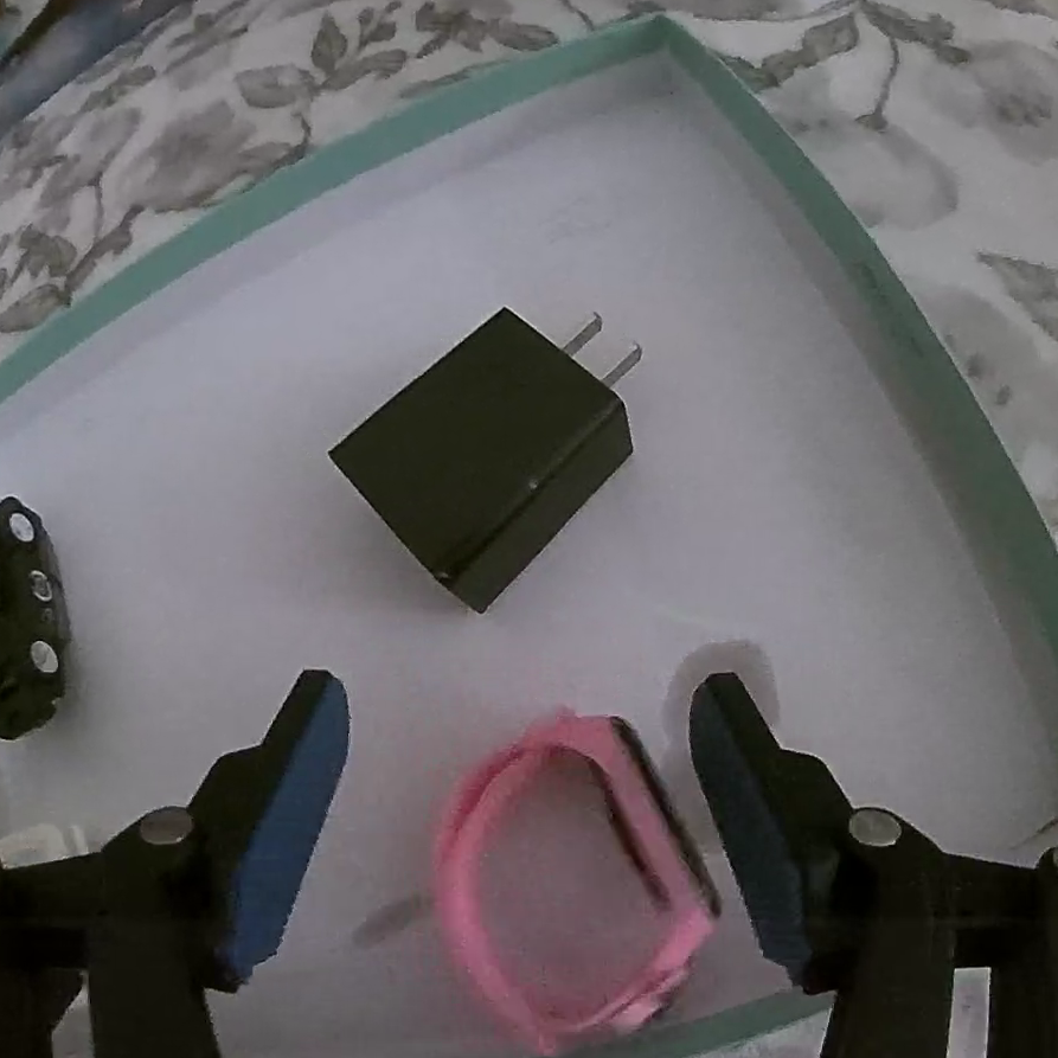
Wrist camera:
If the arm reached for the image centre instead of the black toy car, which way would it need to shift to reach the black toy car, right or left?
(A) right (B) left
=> (B)
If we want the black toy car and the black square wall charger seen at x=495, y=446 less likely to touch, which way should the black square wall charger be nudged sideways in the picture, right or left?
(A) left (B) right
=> (B)
